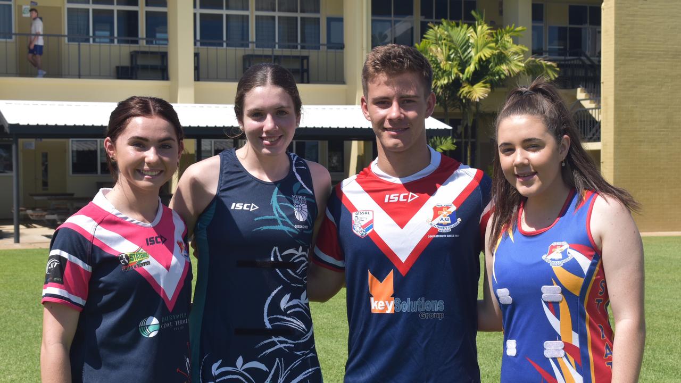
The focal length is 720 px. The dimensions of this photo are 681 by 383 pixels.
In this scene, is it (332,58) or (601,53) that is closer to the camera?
(601,53)

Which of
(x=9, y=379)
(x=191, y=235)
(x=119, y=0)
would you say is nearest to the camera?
(x=191, y=235)

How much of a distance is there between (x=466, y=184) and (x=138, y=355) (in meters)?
1.50

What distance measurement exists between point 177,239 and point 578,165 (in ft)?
5.14

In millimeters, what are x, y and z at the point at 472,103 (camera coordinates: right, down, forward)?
(3871, -2573, 21094)

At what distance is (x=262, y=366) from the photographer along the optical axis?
9.91 ft

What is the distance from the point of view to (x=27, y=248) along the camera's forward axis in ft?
48.8

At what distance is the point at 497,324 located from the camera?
9.80 ft

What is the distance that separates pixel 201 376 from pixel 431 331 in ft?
3.23

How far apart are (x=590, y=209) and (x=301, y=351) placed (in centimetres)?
134

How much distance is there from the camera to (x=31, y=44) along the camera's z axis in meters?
20.6

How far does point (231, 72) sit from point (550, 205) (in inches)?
817

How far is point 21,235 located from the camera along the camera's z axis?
17.6 metres

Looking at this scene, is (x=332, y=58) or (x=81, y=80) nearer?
(x=81, y=80)

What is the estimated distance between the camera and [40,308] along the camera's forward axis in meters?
8.68

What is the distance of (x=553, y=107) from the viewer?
2689 mm

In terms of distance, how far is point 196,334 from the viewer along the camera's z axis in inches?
120

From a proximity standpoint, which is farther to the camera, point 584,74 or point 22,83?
point 584,74

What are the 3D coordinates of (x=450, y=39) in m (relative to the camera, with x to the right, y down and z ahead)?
(2.96, -4.10, 19.36)

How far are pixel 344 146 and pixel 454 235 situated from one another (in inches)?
817

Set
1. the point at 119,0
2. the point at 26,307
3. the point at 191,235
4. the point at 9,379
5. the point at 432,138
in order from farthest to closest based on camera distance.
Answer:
the point at 119,0, the point at 432,138, the point at 26,307, the point at 9,379, the point at 191,235

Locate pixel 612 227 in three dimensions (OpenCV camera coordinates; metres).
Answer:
(0.94, 0.13, 2.48)

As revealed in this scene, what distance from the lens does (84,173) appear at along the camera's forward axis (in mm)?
24000
